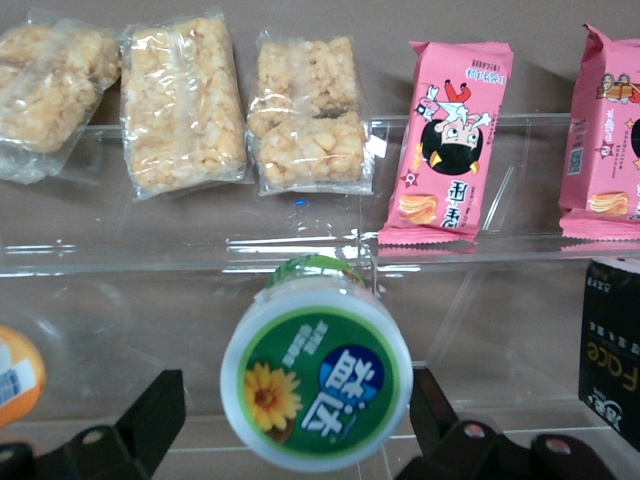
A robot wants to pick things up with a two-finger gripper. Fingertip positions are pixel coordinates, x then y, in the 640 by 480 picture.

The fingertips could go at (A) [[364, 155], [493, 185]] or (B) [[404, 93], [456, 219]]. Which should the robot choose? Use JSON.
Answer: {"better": "A", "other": "too_narrow"}

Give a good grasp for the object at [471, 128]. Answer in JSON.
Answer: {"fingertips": [[362, 148], [501, 157]]}

